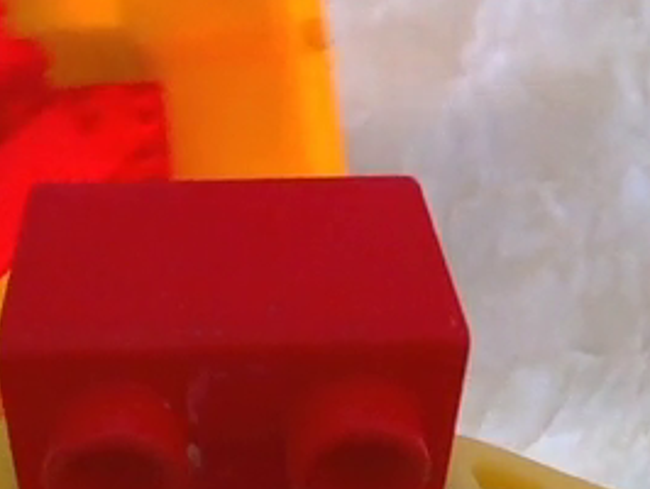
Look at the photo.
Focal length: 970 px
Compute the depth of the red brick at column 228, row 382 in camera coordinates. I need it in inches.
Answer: 2.5 inches.
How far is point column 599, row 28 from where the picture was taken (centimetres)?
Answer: Looks like 37.8 centimetres.
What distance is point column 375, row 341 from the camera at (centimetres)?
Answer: Roughly 6.3 centimetres.
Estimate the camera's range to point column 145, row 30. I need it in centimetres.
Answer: Maybe 24.4 centimetres.
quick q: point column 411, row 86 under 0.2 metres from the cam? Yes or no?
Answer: no
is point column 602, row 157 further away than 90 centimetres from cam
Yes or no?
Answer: no
